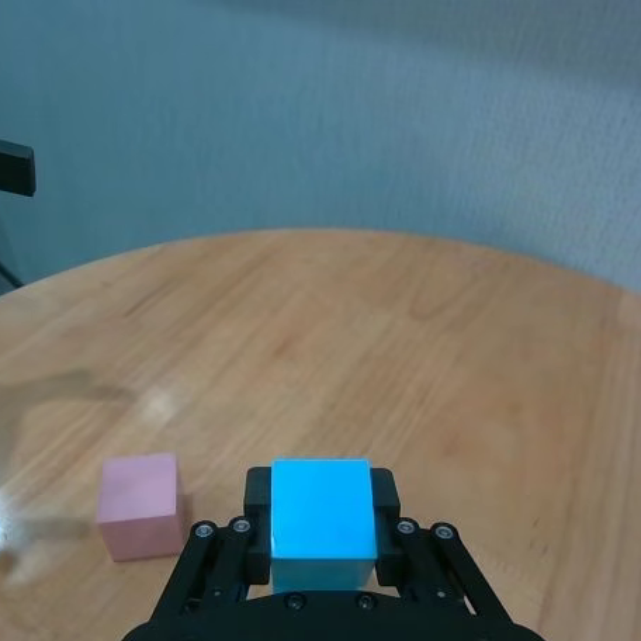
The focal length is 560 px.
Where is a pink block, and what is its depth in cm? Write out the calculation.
Position in the image: (139, 519)
Opposite edges: (133, 457), (146, 557)
Size in pixels = √((146 − 133)² + (557 − 457)²) = 101 px
Actual size ≈ 4.0 cm
Distance = focal length × actual size ÷ size in pixels = 560 × 4.0 ÷ 101 = 22.2 cm
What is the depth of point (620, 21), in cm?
30.4
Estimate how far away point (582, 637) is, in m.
0.199
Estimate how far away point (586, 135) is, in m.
0.343
